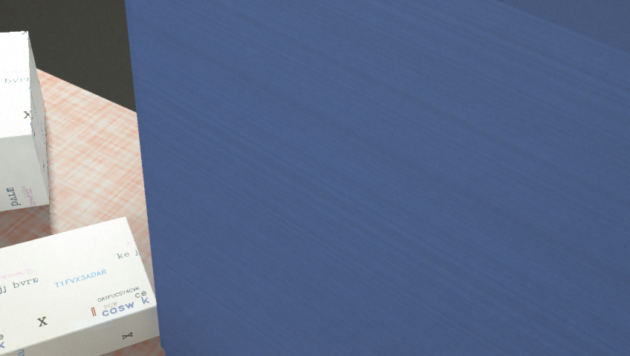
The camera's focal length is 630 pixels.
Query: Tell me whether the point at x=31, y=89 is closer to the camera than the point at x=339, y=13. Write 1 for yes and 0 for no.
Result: 0
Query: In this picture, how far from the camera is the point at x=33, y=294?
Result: 51.1 cm
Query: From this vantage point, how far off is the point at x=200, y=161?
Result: 34.6 cm
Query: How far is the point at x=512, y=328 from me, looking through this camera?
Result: 27.4 cm
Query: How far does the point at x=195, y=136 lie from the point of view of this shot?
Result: 33.6 cm
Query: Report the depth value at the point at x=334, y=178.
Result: 28.9 cm
